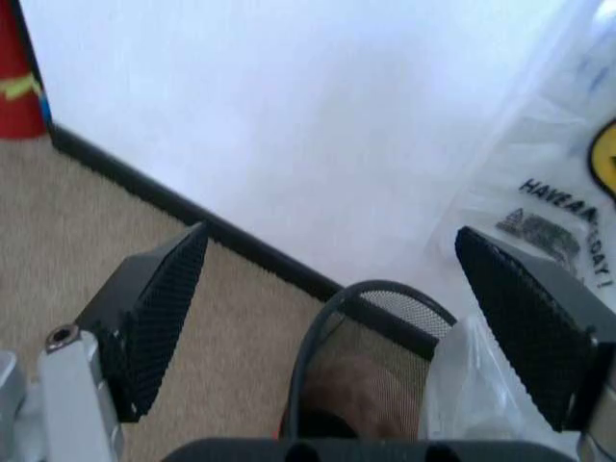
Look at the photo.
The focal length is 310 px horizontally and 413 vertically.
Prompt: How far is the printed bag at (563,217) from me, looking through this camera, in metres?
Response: I'd say 0.396 metres.

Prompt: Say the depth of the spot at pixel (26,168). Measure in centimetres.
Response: That's 56.9 centimetres.

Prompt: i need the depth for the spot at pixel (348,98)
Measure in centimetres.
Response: Roughly 39.6 centimetres from the viewpoint.

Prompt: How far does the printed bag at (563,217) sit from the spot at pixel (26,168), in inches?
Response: Somewhere around 34.0 inches.

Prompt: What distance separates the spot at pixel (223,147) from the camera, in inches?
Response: 19.4 inches from the camera.

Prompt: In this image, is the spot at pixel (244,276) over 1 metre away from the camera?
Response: nope

